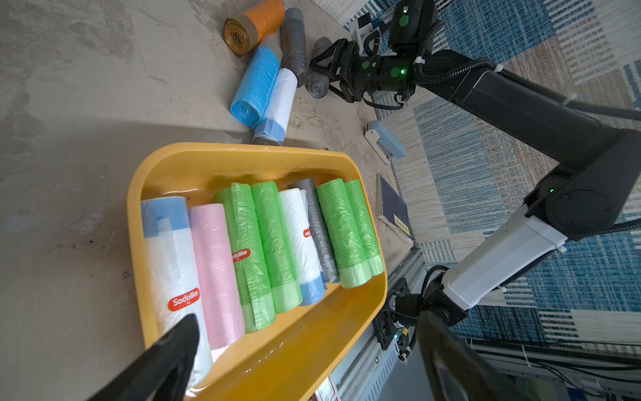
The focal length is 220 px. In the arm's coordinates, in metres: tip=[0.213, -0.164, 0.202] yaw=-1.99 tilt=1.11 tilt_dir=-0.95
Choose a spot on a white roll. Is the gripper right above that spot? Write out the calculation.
White roll: at (174, 284)
Going straight down, the gripper lands at: (168, 309)
Error right in the image ~ -0.013 m, after correcting for the viewing angle (in raw pixels, the point is right of the landing spot)
Error up in the image ~ 0.019 m
Image right, in the arm's axes = (cos(yaw), sin(yaw)) = (cos(-1.99), sin(-1.99)) = (-0.407, -0.913)
Image up, in the arm's axes = (-sin(yaw), cos(yaw)) = (0.913, -0.407)
Move = error right * image right + error up * image up = -0.013 * (-0.407, -0.913) + 0.019 * (0.913, -0.407) = (0.023, 0.004) m
Goal = tip + move = (0.213, -0.164) + (0.023, 0.004) = (0.236, -0.160) m
Distance to move = sqrt(0.023**2 + 0.004**2) = 0.023 m
Lined up (within 0.02 m)? 0.023 >= 0.02, so no
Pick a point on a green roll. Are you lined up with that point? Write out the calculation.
Green roll: at (285, 287)
Going straight down, the gripper lands at: (168, 309)
Error right in the image ~ 0.108 m
Error up in the image ~ 0.021 m
Image right, in the arm's axes = (cos(yaw), sin(yaw)) = (cos(-1.99), sin(-1.99)) = (-0.407, -0.913)
Image up, in the arm's axes = (-sin(yaw), cos(yaw)) = (0.913, -0.407)
Move = error right * image right + error up * image up = 0.108 * (-0.407, -0.913) + 0.021 * (0.913, -0.407) = (-0.025, -0.107) m
Goal = tip + move = (0.213, -0.164) + (-0.025, -0.107) = (0.188, -0.271) m
Distance to move = sqrt((-0.025)**2 + (-0.107)**2) = 0.110 m
Lined up (within 0.02 m)? 0.110 >= 0.02, so no
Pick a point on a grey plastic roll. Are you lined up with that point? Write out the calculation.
Grey plastic roll: at (317, 222)
Going straight down, the gripper lands at: (168, 309)
Error right in the image ~ 0.163 m
Error up in the image ~ 0.108 m
Image right, in the arm's axes = (cos(yaw), sin(yaw)) = (cos(-1.99), sin(-1.99)) = (-0.407, -0.913)
Image up, in the arm's axes = (-sin(yaw), cos(yaw)) = (0.913, -0.407)
Move = error right * image right + error up * image up = 0.163 * (-0.407, -0.913) + 0.108 * (0.913, -0.407) = (0.032, -0.193) m
Goal = tip + move = (0.213, -0.164) + (0.032, -0.193) = (0.245, -0.357) m
Distance to move = sqrt(0.032**2 + (-0.193)**2) = 0.196 m
Lined up (within 0.02 m)? 0.196 >= 0.02, so no
